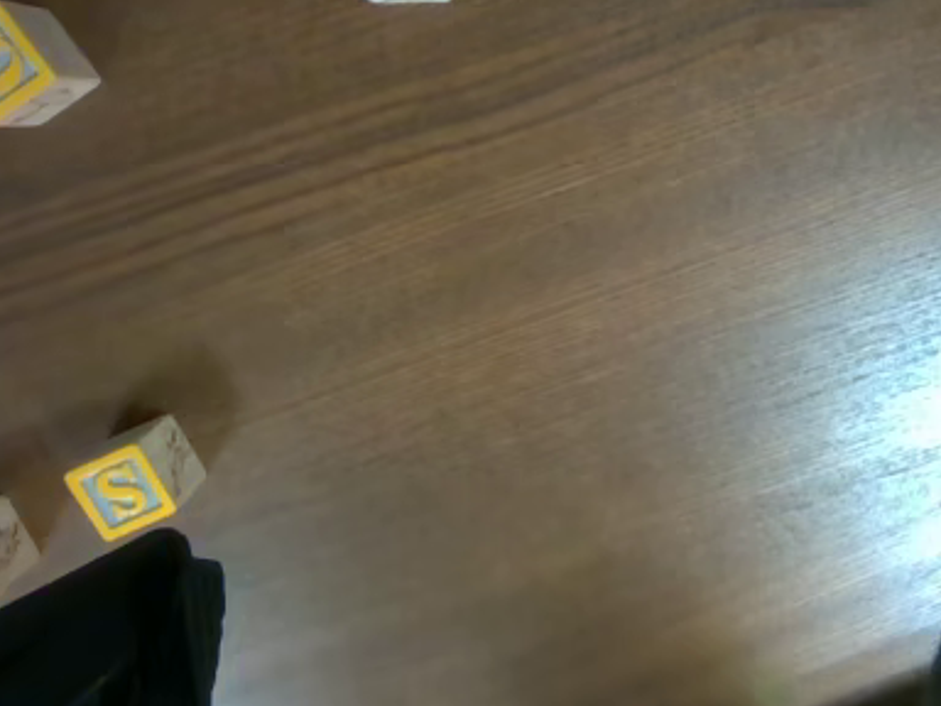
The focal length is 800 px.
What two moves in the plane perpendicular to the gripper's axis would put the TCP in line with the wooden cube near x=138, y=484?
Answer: Left 16.8 centimetres, down 11.5 centimetres
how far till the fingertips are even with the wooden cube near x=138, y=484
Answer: 16.2 centimetres
